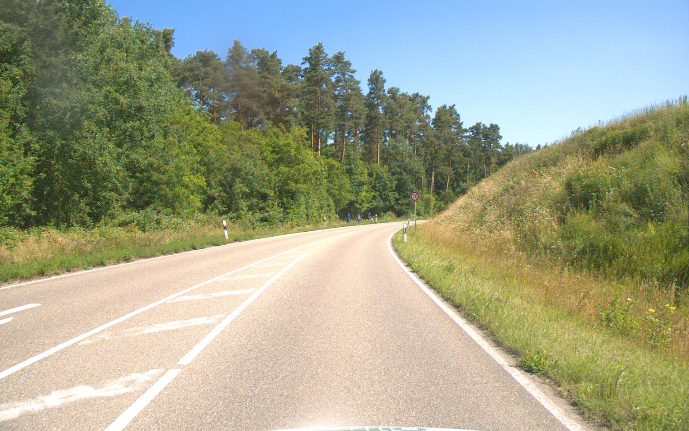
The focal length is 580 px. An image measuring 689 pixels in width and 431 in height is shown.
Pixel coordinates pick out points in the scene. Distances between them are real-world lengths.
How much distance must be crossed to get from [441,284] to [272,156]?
44746 mm

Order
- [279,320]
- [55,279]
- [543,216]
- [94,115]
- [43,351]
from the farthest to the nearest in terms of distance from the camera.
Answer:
[94,115] → [543,216] → [55,279] → [279,320] → [43,351]

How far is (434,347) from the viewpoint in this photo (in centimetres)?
681

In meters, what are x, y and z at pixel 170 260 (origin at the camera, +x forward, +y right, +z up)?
(18.06, -5.59, -1.44)

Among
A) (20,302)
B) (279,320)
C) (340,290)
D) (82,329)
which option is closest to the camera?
(82,329)

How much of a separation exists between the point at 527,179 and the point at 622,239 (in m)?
15.4

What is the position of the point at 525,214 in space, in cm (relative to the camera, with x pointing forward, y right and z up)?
(2440, 737, -11)

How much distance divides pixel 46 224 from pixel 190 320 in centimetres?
2015

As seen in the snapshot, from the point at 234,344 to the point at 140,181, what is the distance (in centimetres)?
3640

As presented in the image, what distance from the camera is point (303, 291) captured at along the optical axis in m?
11.4

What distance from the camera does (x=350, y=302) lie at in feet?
33.0

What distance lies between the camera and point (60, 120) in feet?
80.7

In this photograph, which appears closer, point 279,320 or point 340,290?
point 279,320

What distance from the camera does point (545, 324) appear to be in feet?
25.2

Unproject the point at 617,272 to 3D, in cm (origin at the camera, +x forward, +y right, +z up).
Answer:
(1578, 726, -157)

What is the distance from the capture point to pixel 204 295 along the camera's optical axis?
10639mm

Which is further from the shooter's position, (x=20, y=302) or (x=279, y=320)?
(x=20, y=302)

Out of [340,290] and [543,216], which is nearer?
[340,290]

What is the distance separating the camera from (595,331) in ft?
24.3

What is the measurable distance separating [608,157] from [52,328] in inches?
891

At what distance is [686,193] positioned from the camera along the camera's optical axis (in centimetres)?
1745

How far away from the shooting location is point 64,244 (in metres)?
22.0

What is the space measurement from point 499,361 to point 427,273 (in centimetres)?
773
